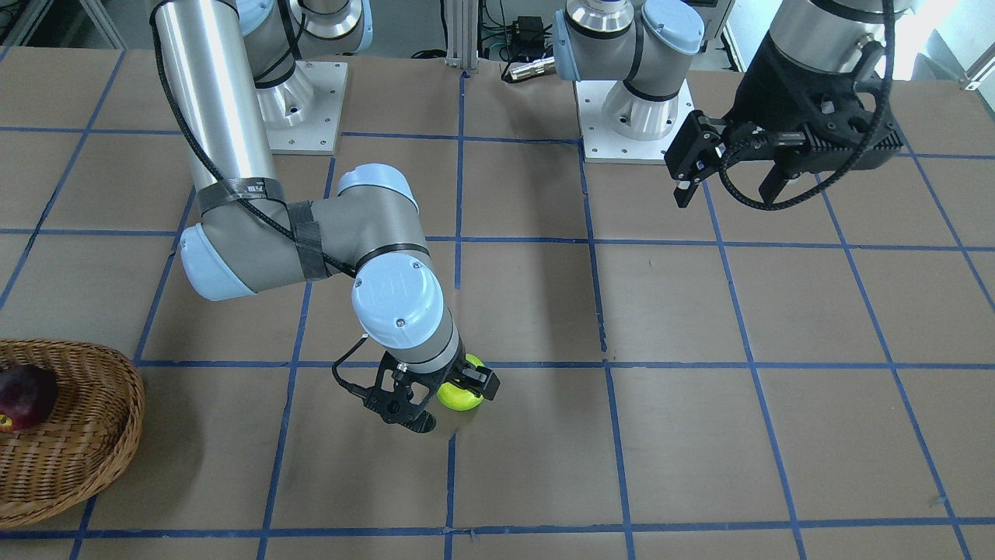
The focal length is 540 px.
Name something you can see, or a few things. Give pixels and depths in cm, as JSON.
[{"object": "silver metal cylinder", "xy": [536, 67], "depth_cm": 118.4}, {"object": "aluminium frame post", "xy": [462, 15], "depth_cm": 109.0}]
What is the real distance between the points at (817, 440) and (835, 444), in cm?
2.9
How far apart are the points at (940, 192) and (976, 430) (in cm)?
50.2
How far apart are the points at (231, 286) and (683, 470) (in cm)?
65.1
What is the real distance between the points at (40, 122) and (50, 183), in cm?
16.4
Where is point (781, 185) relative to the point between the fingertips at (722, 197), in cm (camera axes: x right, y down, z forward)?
4.8, -0.8, -2.3
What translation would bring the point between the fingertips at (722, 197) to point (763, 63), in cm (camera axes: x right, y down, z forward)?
-2.4, -8.1, -13.5
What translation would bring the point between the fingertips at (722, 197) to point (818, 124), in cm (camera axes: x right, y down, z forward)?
-0.5, -2.3, -17.4
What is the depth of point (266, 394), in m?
0.812
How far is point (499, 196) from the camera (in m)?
1.030
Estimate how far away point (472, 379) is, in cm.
66.5
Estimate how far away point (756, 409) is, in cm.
83.5
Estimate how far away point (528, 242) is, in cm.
98.0
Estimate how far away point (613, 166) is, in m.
1.076
